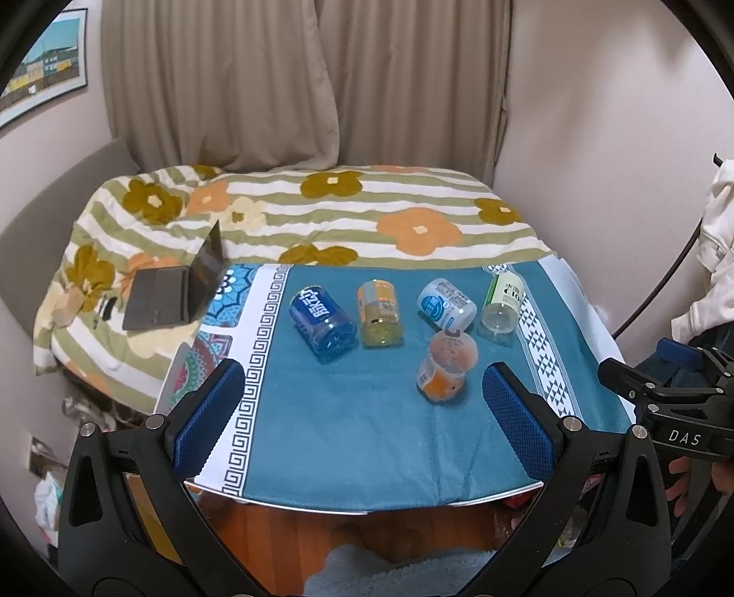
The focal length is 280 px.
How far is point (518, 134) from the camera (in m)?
1.150
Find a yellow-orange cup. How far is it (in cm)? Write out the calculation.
Location: (380, 313)
Edges: (376, 279), (383, 347)
Span in the image = sqrt((383 - 376)^2 + (347 - 279)^2) = 68 px
True span ≈ 10.0 cm
Distance from the camera = focal length * true span / span in the image = 280 * 10.0 / 68 = 41.2 cm
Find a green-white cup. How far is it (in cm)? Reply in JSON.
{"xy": [501, 306], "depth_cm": 38.7}
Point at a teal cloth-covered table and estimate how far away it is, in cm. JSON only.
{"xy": [367, 441], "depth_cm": 30.0}
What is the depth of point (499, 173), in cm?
138.6
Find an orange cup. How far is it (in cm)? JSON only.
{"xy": [444, 366], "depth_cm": 28.9}
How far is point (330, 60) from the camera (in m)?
1.026
